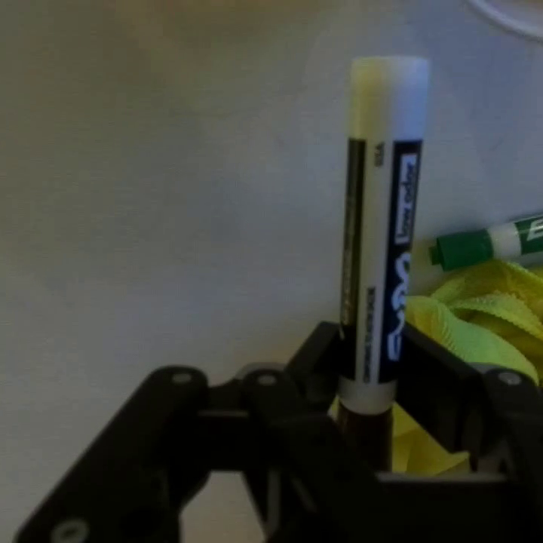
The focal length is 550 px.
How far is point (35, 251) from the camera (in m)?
0.293
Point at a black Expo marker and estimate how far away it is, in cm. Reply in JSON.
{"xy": [388, 78], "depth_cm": 11.6}
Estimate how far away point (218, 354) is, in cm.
33.6
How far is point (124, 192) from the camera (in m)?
0.268
